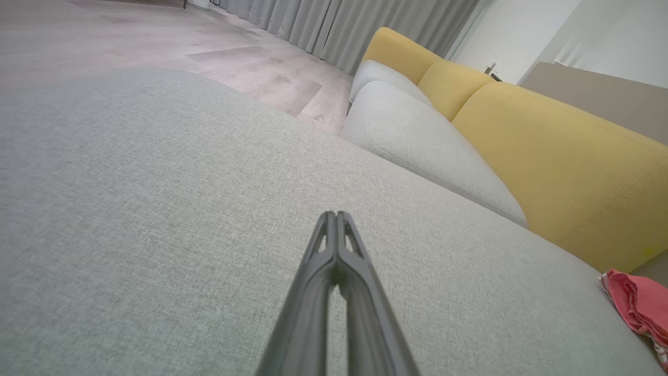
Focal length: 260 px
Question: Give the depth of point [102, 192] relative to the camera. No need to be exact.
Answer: 169 millimetres

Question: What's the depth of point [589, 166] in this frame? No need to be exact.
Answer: 677 millimetres

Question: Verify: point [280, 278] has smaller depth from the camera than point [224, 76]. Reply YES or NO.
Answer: YES

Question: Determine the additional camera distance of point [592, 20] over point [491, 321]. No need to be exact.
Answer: 1121 millimetres

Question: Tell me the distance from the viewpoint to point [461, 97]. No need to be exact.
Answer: 1581 millimetres

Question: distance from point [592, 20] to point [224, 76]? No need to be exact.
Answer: 2141 millimetres

